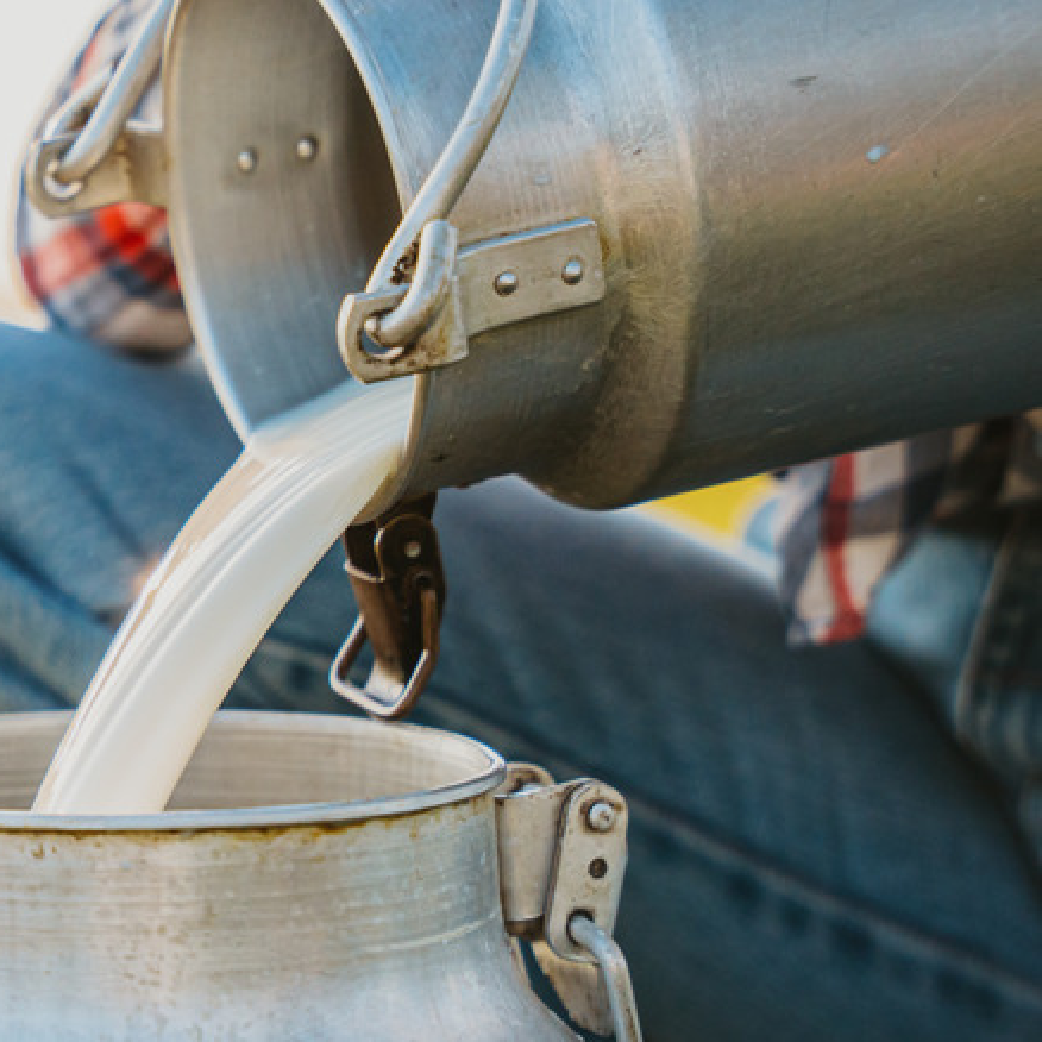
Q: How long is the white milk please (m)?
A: 0.136
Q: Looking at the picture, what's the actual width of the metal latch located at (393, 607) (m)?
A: 0.024
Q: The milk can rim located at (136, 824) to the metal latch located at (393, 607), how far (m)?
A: 0.157
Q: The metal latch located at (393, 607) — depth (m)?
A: 0.838
